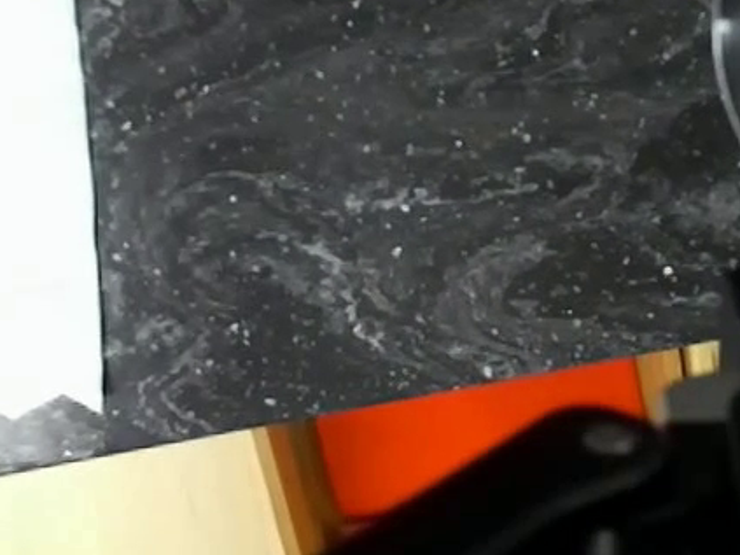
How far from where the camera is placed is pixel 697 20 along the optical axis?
31.6cm

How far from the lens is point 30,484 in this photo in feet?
1.830

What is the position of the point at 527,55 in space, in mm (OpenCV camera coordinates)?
(40, -56, 320)

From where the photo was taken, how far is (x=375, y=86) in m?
0.323

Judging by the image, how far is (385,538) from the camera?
0.107 meters

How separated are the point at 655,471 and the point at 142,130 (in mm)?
232

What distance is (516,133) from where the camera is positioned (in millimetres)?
328

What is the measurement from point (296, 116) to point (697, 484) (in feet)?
0.723

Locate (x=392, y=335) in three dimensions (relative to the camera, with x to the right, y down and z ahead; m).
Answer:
(0.007, 0.015, 0.350)

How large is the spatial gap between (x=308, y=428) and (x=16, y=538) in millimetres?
139

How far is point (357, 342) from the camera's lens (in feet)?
1.151

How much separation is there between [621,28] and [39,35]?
140mm

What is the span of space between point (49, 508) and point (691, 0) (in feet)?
1.195

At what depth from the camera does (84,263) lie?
34.1 cm

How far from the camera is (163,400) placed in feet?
1.173

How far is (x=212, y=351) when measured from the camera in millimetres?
352

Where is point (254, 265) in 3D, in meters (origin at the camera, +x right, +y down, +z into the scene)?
(-0.029, -0.003, 0.342)
